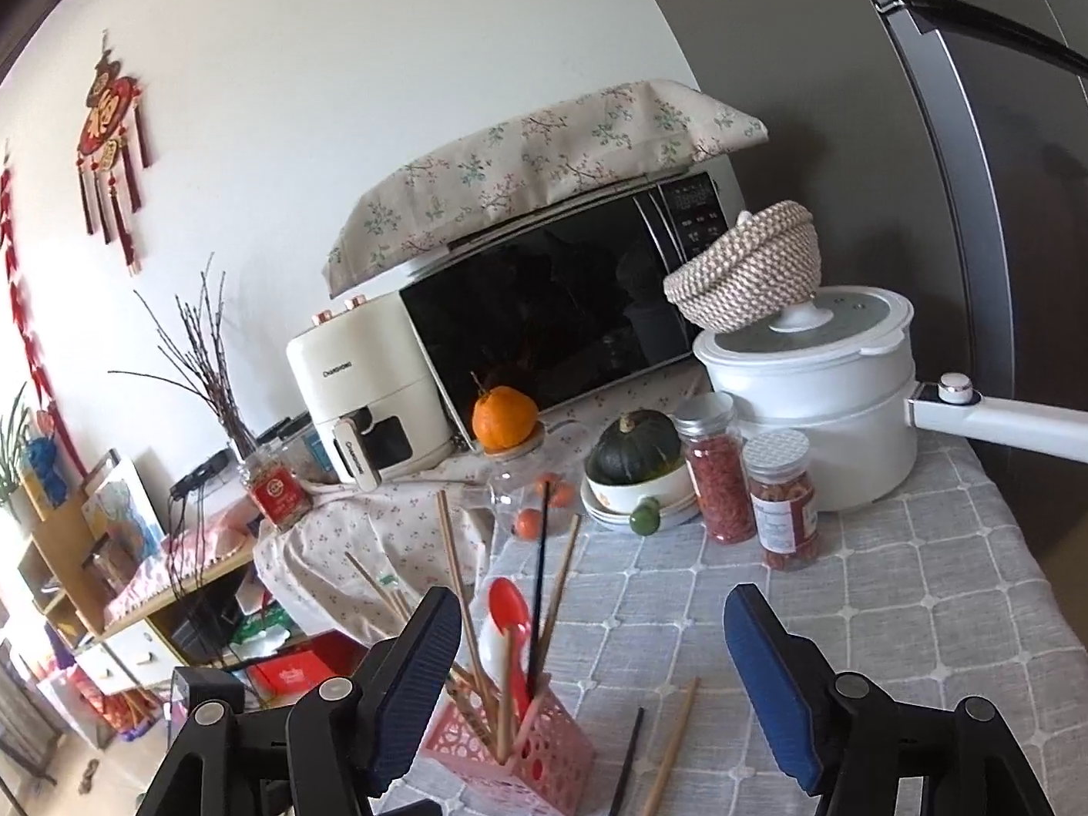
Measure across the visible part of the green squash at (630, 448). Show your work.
Actual size ≈ 7.8 cm
Endpoints: (621, 416), (641, 482)
Size in pixels = √((641 − 621)² + (482 − 416)²) = 69 px
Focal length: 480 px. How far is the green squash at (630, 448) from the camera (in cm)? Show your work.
Distance from the camera = focal length × actual size ÷ size in pixels = 480 × 7.8 ÷ 69 = 54.3 cm
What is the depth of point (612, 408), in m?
0.691
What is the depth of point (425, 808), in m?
0.196
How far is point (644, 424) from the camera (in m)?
0.526
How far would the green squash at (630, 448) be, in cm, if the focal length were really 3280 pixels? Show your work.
Distance from the camera = focal length × actual size ÷ size in pixels = 3280 × 7.8 ÷ 69 = 370.8 cm
